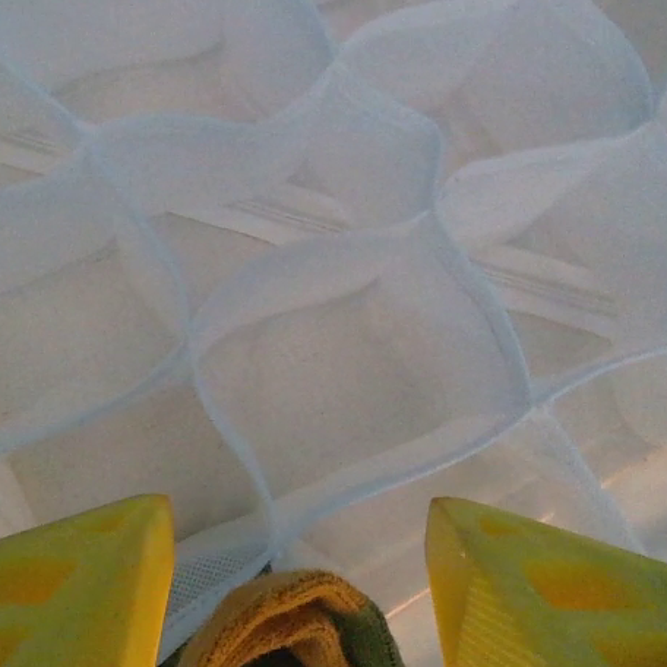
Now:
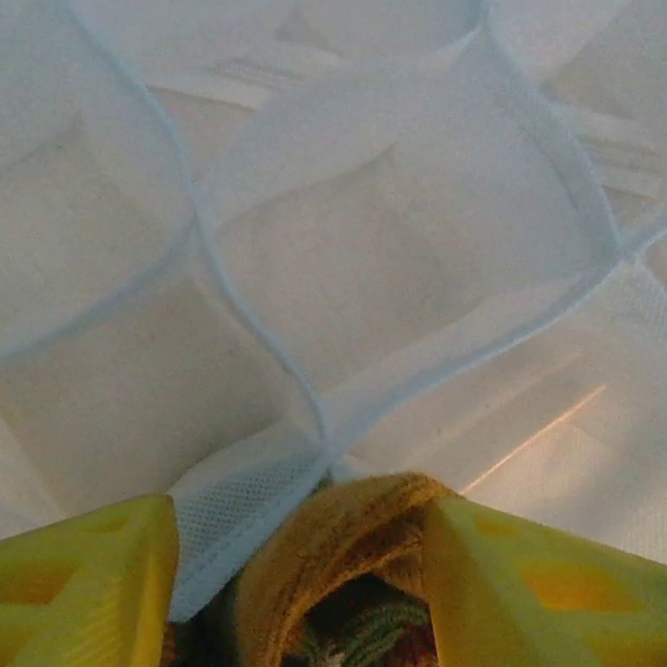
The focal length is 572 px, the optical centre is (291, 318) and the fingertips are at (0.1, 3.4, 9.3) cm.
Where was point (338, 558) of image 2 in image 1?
[248, 632]
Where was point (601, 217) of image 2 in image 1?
[520, 371]
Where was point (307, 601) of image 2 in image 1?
out of view
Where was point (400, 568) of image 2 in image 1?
[309, 648]
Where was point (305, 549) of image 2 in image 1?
[225, 621]
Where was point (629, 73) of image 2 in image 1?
[583, 236]
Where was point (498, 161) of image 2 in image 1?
[450, 311]
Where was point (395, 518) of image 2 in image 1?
[301, 605]
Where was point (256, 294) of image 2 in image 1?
[246, 398]
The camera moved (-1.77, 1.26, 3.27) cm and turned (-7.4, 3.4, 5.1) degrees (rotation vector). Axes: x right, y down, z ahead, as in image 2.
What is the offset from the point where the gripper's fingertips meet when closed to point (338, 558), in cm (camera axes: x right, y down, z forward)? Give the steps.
In image 1: (248, 632)
Lens distortion: small
Without the rotation = (248, 632) rotated by (7.4, -3.4, -5.1) degrees = (241, 547)
Disparity in x = 241 - 338 = -97 px
Pixels from centre = 241 - 291 = -50 px
Depth = (focal length * move right - pixels from centre * move ahead) / disparity = (572 * (-1.77) - (-50) * 3.27) / (-97) = (-1012.44 - (-163.5)) / (-97) = -848.94 / (-97) = 8.8 cm
Right of the camera = (x - centre x) * depth / focal length = (338 - 291) * 8.8 / 572 = 0.7 cm
Down from the camera = (y - centre y) * depth / focal length = (558 - 318) * 8.8 / 572 = 3.7 cm
Offset = (right, down, depth) - fingertips = (0.7, 3.7, 8.8) - (0.1, 3.4, 9.3) = (0.6, 0.3, -0.5) cm
If I closed now, would that point be between the fingertips? yes
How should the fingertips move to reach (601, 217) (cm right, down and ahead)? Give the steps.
In image 1: (520, 371)
Lens distortion: small
Without the rotation = (520, 371) rotated by (7.4, -3.4, -5.1) degrees = (482, 278)
Disparity in x = 482 - 601 = -119 px
Pixels from centre = 482 - 291 = 191 px
Depth = (focal length * move right - pixels from centre * move ahead) / disparity = (572 * (-1.77) - 191 * 3.27) / (-119) = (-1012.44 - 624.57) / (-119) = -1637.01 / (-119) = 13.8 cm
Right of the camera = (x - centre x) * depth / focal length = (601 - 291) * 13.8 / 572 = 7.5 cm
Down from the camera = (y - centre y) * depth / focal length = (217 - 318) * 13.8 / 572 = -2.4 cm
Offset = (right, down, depth) - fingertips = (7.5, -2.4, 13.8) - (0.1, 3.4, 9.3) = (7.4, -5.8, 4.5) cm
If I closed now, would that point be between the fingertips? no
